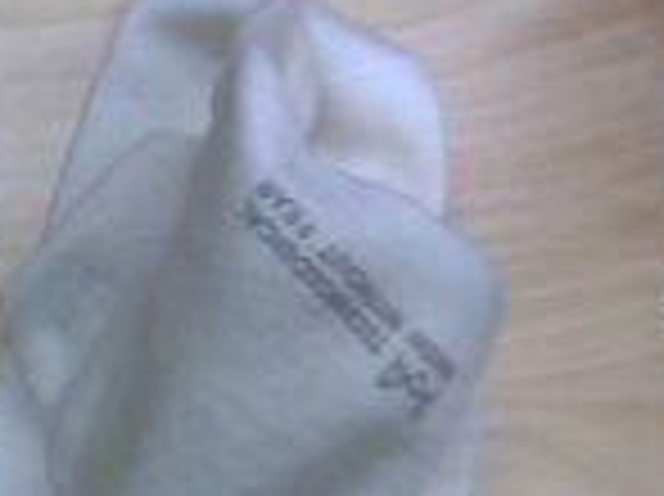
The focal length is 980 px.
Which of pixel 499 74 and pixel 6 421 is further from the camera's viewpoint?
pixel 499 74

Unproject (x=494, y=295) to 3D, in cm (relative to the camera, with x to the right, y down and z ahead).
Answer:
(2.4, 0.7, 15.2)

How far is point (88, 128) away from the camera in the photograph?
0.212 metres

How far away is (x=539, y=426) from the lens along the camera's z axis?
0.220 m

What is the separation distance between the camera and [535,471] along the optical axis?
0.714 feet

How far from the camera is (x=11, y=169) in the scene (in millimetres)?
207

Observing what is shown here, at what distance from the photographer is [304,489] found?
149 millimetres

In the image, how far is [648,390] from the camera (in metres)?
0.228

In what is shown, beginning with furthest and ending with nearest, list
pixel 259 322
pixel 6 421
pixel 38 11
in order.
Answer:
pixel 38 11
pixel 6 421
pixel 259 322

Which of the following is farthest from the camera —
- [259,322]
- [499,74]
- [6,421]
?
[499,74]

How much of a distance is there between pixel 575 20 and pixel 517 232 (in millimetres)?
59

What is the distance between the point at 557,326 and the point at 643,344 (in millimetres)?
20

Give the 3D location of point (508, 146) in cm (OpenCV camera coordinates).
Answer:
(4.1, -2.4, 23.5)

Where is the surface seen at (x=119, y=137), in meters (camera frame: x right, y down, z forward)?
(-0.047, -0.025, 0.213)

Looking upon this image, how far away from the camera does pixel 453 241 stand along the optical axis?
14.9cm

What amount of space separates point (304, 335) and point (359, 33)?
104mm

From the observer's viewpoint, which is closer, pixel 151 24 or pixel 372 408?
pixel 372 408

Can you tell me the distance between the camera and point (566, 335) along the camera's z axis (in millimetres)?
227

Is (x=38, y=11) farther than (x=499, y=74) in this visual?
No

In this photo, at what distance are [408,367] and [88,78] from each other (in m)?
0.112

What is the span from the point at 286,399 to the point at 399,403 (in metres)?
0.018

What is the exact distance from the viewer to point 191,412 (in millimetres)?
136

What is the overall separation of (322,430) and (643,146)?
137 mm
